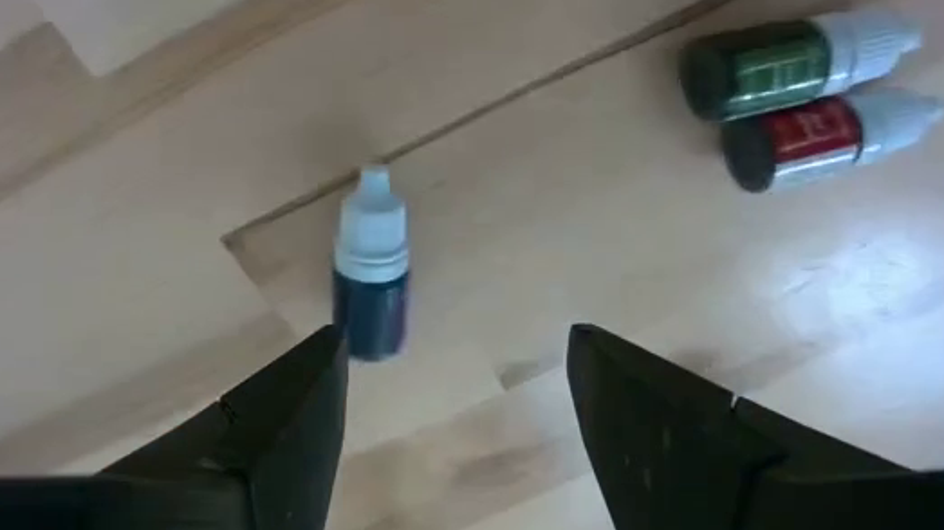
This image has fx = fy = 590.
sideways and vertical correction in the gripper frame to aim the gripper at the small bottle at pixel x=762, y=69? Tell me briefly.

Shift 2.6 inches right and 1.9 inches up.

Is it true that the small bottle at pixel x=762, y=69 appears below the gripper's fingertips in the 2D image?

No.

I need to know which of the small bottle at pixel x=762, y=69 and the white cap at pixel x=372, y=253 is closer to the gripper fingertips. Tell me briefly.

The white cap is nearer.

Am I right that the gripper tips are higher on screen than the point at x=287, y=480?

Yes.

